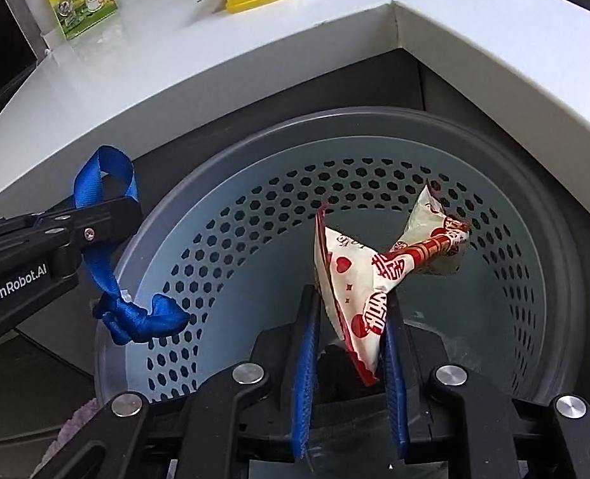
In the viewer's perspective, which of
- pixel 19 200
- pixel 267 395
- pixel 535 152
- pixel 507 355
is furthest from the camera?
pixel 19 200

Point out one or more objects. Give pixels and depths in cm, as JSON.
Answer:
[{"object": "round grey-blue perforated trash basket", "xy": [243, 222], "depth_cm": 30.9}, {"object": "crumpled red-and-white snack wrapper", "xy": [384, 273], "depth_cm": 12.5}]

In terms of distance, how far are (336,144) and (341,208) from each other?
0.208 feet

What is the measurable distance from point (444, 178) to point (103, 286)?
8.21 inches

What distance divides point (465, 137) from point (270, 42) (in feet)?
0.435

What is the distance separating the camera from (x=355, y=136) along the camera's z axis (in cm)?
26.1

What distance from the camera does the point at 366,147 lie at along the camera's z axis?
0.264 meters

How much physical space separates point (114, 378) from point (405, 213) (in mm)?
236

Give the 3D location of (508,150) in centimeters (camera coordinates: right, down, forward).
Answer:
(11.4, -4.7, 18.4)

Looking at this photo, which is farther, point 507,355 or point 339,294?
point 507,355

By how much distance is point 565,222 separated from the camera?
0.488 feet

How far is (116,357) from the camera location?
208 millimetres

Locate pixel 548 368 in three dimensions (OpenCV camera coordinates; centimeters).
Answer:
(9.5, 5.2, 12.1)

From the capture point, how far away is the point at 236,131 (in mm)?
273

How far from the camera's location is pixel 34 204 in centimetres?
25.7

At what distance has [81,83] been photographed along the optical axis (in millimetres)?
327

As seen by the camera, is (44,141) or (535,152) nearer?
(535,152)

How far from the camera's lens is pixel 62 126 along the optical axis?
0.862 ft
